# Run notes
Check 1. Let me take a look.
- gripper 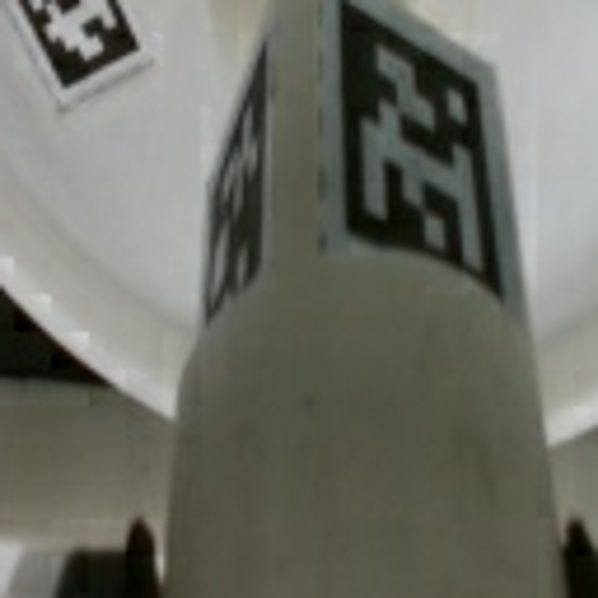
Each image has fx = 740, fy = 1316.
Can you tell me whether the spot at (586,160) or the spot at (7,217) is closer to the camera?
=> the spot at (586,160)
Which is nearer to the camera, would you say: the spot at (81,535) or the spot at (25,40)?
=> the spot at (25,40)
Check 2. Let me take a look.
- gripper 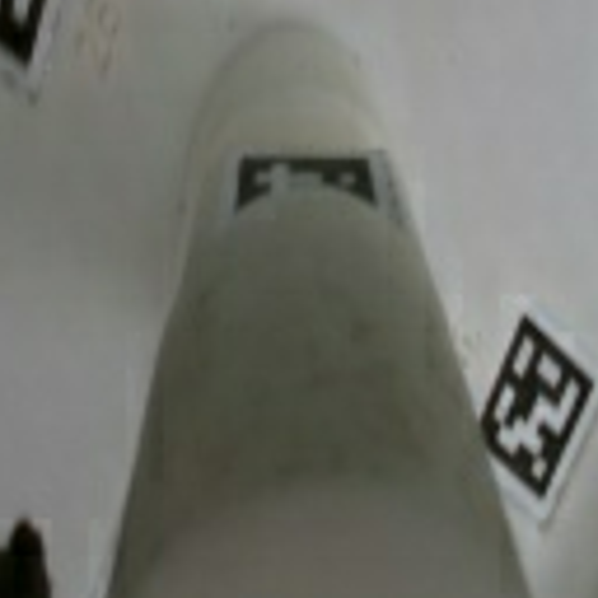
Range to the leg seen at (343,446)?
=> 6.3 centimeters
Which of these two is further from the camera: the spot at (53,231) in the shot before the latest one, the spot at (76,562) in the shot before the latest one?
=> the spot at (53,231) in the shot before the latest one
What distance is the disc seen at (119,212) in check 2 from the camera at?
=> 15.3 centimeters
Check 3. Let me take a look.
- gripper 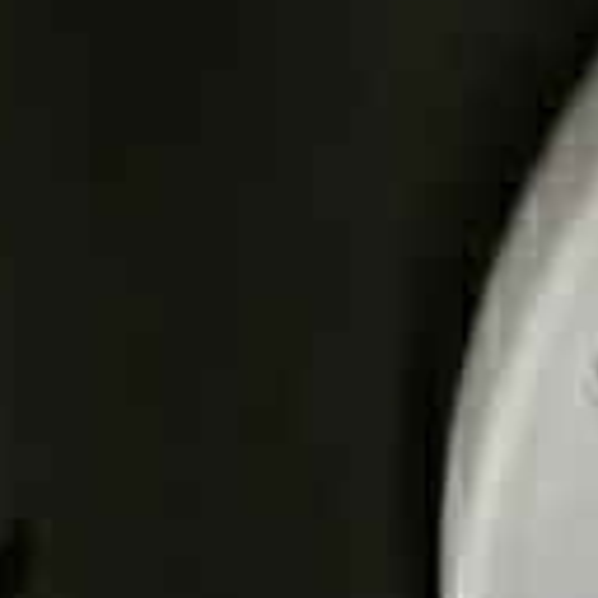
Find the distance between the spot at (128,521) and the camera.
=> 20.1 centimeters
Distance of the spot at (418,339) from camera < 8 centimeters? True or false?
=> false
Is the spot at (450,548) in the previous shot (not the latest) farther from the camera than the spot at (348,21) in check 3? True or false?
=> false
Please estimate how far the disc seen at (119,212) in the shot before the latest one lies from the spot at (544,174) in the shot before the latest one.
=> 9.0 centimeters
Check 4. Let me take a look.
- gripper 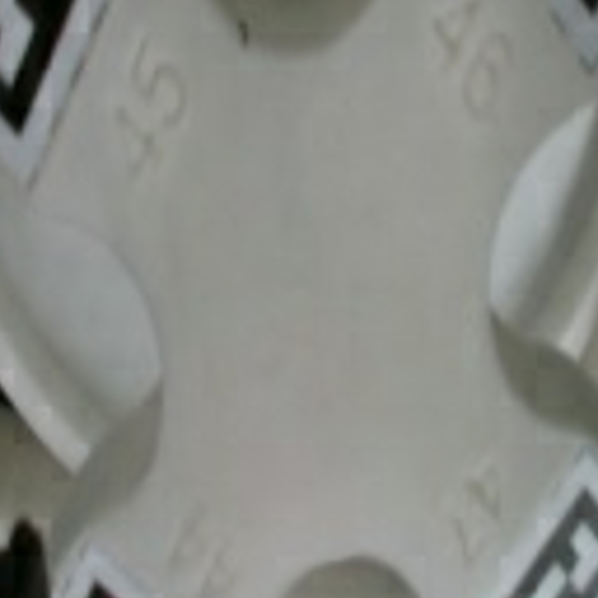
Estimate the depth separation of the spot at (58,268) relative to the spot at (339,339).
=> 11.6 centimeters
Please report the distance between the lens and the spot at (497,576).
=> 10.4 centimeters
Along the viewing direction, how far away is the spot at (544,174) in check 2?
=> 15.7 centimeters
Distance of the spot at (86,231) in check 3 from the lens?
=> 17.6 centimeters
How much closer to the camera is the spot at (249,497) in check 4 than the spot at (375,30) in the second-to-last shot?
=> 6.1 centimeters
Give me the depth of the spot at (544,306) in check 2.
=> 16.4 centimeters
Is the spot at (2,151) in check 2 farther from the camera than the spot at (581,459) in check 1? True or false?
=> false
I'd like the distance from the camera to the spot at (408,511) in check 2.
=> 6.1 centimeters
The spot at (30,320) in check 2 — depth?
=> 15.8 centimeters
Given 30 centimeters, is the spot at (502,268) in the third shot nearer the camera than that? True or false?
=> true
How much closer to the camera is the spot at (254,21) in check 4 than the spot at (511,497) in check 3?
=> 11.1 centimeters
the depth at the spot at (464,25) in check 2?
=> 14.8 centimeters
